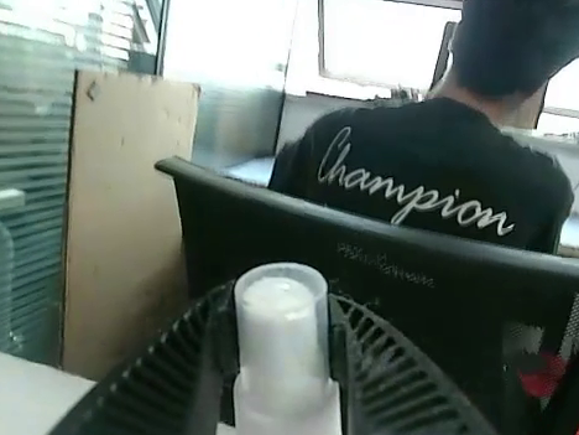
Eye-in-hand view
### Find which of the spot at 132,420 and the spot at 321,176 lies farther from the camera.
The spot at 321,176 is further away.

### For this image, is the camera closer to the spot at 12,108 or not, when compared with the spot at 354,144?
No.

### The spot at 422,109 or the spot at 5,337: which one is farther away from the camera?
Probably the spot at 5,337.

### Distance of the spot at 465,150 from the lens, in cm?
Around 66.8 centimeters.

